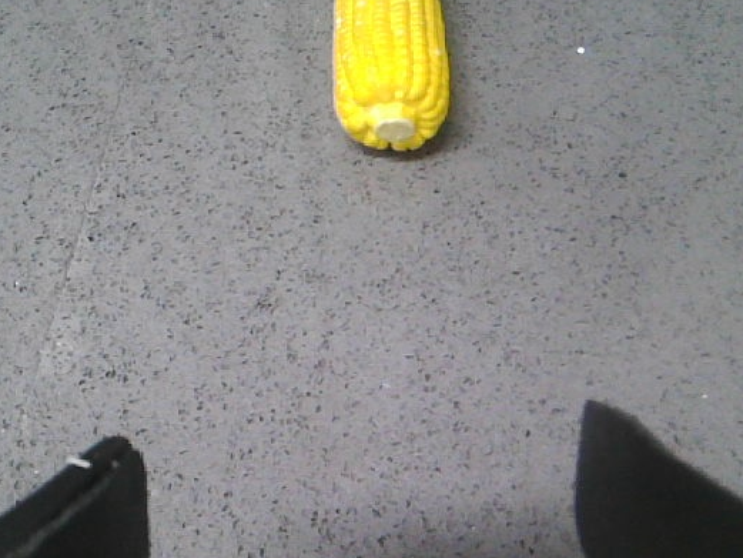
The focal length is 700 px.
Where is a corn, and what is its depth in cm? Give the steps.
Location: (391, 53)
Edge pixels: (332, 58), (449, 58)
Span in pixels = 449 − 332 = 117 px
Actual span ≈ 5.1 cm
Distance = focal length × actual span ÷ span in pixels = 700 × 5.1 ÷ 117 = 30.5 cm
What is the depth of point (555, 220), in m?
0.303
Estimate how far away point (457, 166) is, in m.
0.320
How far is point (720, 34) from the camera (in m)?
0.360
